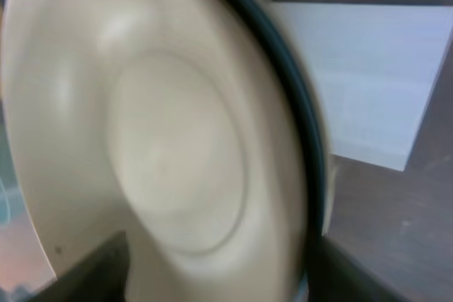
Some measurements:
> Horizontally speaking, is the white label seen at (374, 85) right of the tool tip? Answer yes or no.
yes
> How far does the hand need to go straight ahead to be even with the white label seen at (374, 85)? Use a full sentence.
Along the tool axis, the white label seen at (374, 85) sits beyond the tool tip by 7 cm.
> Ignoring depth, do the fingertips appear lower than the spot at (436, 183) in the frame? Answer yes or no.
Yes.
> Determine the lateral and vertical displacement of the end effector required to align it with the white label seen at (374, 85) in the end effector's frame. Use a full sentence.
The sideways and vertical offset from the gripper's axis to the white label seen at (374, 85) is 8 cm right and 4 cm up.
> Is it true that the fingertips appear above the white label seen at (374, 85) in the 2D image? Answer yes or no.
No.
